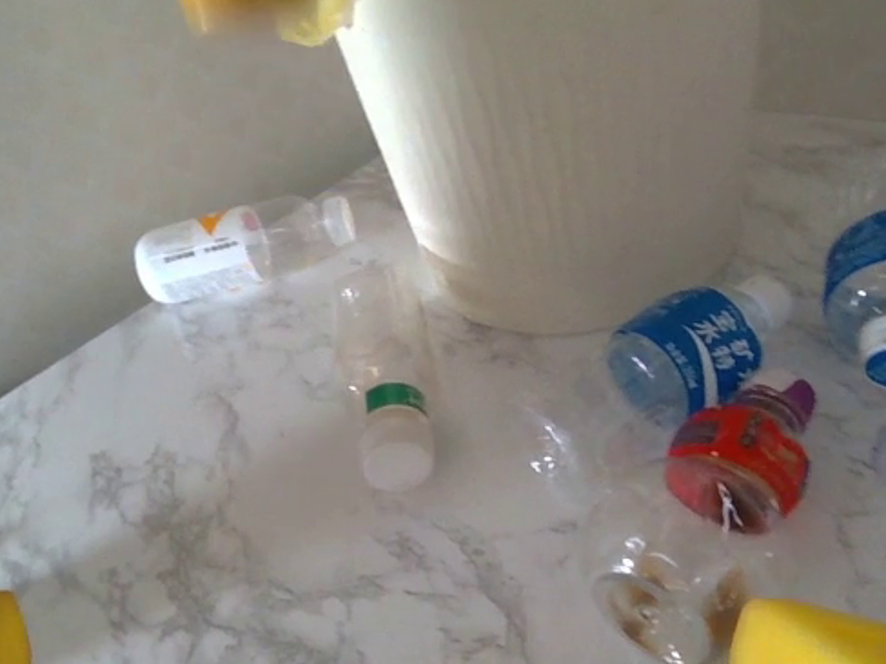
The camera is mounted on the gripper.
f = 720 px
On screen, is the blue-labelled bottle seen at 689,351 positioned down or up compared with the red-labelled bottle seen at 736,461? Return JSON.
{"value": "up"}
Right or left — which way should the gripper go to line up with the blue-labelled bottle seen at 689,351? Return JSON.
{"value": "right"}
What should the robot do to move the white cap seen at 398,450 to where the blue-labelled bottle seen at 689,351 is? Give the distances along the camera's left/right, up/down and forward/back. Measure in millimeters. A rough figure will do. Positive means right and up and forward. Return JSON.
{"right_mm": 136, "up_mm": 52, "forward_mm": -36}
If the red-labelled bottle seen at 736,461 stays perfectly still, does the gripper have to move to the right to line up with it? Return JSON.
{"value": true}
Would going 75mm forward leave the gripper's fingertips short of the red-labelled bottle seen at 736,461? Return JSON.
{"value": true}
